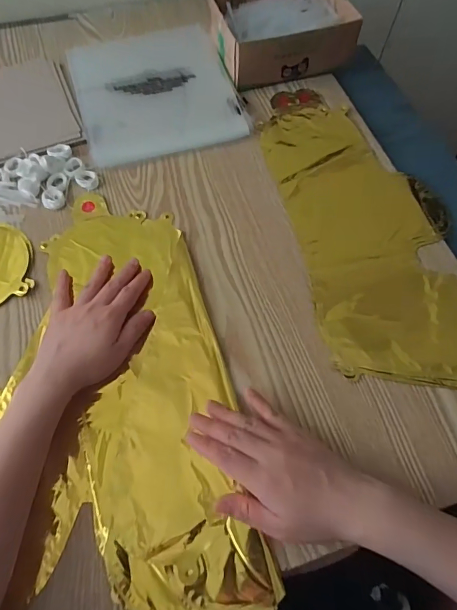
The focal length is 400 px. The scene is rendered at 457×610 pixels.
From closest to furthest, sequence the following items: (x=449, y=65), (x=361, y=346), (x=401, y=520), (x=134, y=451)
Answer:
(x=401, y=520), (x=134, y=451), (x=361, y=346), (x=449, y=65)

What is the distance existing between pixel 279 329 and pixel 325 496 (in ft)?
0.533

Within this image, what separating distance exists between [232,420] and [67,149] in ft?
1.306

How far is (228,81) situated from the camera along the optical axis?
553mm

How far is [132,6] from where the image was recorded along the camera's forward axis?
2.198ft

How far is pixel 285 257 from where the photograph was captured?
0.456 metres

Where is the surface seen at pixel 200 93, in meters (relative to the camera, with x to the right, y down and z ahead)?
(-0.040, -0.298, 0.551)

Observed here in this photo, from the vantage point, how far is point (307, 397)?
395 millimetres

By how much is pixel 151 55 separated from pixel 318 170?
0.313 meters

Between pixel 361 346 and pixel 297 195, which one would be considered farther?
pixel 297 195

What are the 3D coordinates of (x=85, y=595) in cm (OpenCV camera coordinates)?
(-11.2, 22.6, 32.8)

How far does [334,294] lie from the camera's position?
17.18 inches

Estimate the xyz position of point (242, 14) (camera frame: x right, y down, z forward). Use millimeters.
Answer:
(21, -437, 580)

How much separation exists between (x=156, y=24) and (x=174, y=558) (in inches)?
28.90

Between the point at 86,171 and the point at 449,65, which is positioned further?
the point at 449,65

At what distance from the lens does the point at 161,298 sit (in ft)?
1.400

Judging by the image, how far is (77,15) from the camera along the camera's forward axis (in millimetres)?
641

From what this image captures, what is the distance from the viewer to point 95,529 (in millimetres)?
347

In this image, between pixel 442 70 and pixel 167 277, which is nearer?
pixel 167 277

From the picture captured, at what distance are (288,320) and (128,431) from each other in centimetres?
19.0

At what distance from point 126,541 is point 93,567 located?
0.030 m

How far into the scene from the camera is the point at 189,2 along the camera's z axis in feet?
2.242

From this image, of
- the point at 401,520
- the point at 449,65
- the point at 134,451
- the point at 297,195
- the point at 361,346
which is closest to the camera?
the point at 401,520
